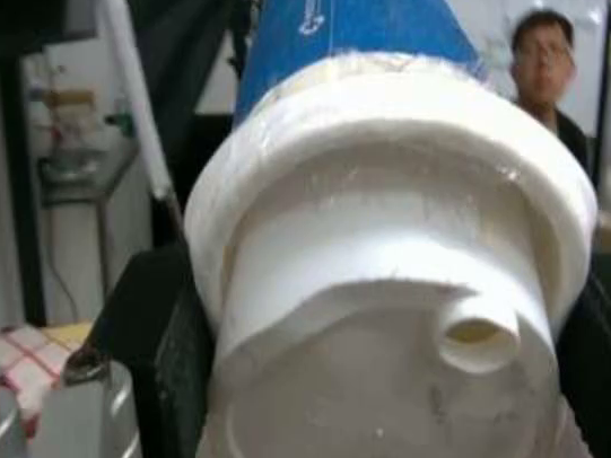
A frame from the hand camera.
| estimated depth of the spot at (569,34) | 1.6 m. |
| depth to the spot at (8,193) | 1.2 m. |
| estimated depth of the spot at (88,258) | 1.7 m. |
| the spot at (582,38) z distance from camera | 2.5 m. |
